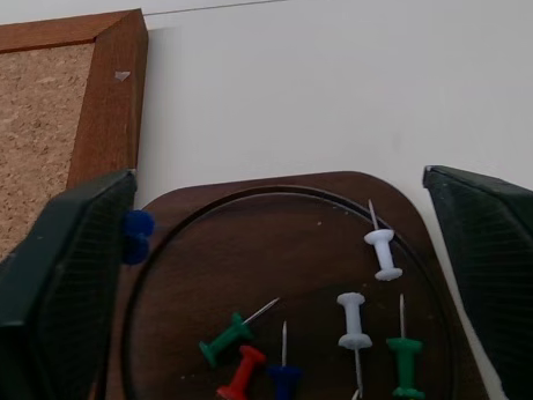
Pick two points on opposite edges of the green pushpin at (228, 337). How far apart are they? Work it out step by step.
Physical size ~ 2.3 cm
Edge pixels: (206, 358), (270, 300)
Size in the image = sqrt((270 - 206)**2 + (358 - 300)**2) = 86 px
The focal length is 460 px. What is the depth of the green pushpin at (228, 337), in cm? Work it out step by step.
Distance = focal length * physical size / size in the image = 460 * 2.3 / 86 = 12.3 cm
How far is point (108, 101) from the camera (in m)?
0.17
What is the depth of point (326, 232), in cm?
13.8
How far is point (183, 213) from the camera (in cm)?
14.6
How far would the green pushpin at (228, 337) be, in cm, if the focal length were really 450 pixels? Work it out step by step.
Distance = focal length * physical size / size in the image = 450 * 2.3 / 86 = 12.0 cm
